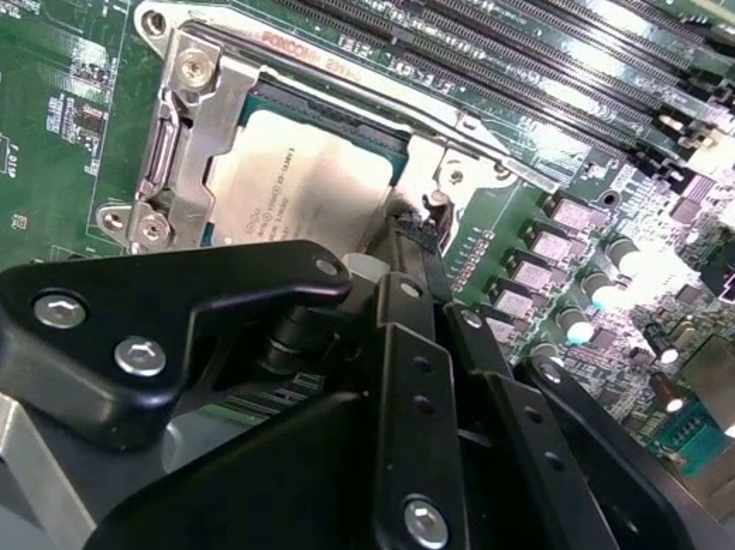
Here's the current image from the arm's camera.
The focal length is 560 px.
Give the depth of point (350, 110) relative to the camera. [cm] approximately 13.9 cm
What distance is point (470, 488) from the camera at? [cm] approximately 8.2 cm
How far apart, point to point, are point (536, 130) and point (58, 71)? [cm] approximately 12.1 cm
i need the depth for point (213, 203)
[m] approximately 0.148 m
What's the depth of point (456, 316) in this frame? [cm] approximately 12.0 cm
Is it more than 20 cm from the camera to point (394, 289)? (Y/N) N
